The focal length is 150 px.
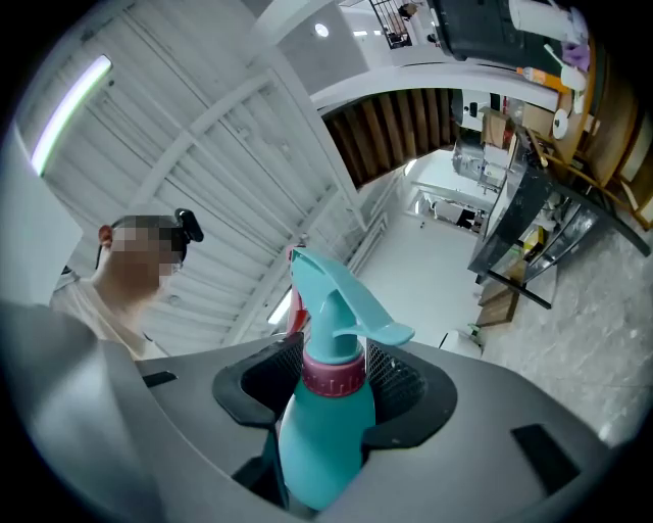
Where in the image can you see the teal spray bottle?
(320, 434)

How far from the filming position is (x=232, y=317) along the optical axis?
1930 millimetres

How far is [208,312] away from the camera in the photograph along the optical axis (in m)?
1.641

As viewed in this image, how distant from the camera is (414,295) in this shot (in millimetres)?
2628

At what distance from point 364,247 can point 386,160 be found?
1.645m

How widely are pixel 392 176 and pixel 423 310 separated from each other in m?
2.830

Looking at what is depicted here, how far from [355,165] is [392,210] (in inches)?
72.35

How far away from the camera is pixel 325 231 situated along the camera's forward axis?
2.647 m

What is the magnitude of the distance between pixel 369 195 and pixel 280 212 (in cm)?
191.1

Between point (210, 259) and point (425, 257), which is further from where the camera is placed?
point (425, 257)

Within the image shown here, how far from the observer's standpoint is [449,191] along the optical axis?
2.514 metres

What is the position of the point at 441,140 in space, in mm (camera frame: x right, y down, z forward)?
(2013, -2220, 2088)

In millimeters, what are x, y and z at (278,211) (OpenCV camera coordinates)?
(-703, -610, 1864)

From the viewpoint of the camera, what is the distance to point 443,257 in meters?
2.637

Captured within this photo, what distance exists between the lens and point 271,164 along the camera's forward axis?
1544 mm

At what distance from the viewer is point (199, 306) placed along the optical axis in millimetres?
1527

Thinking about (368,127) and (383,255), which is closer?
(368,127)

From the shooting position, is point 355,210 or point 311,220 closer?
point 311,220
